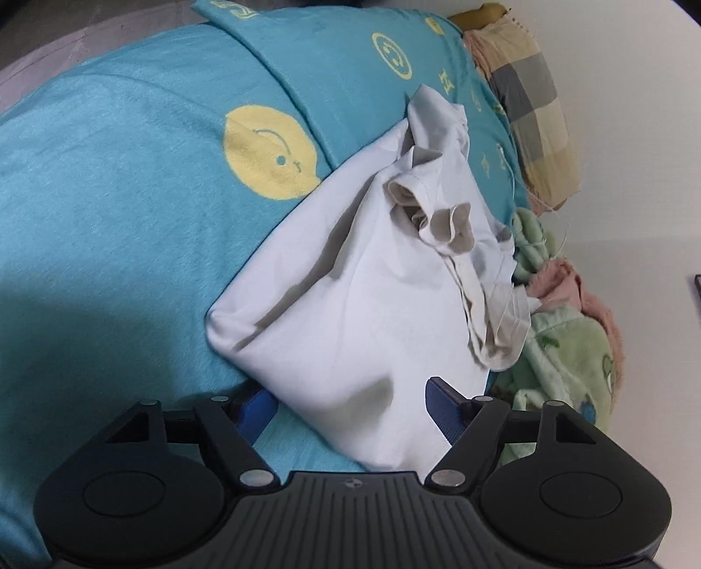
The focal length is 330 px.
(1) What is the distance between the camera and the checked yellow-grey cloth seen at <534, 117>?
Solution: about 78.4 cm
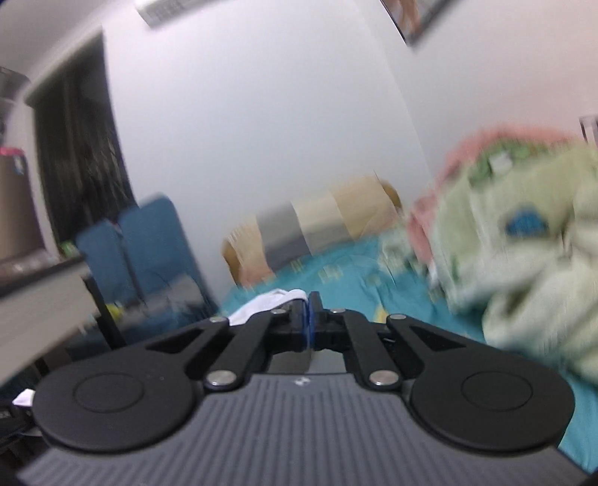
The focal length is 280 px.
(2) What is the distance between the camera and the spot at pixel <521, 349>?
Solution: about 22.5 cm
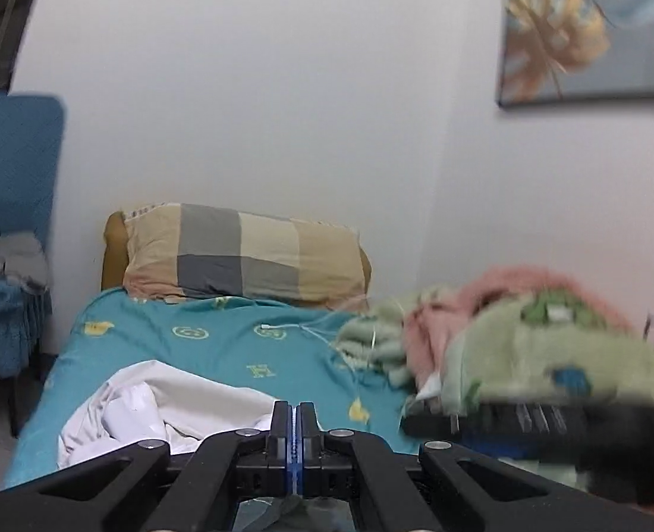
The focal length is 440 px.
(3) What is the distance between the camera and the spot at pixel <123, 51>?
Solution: about 119.4 cm
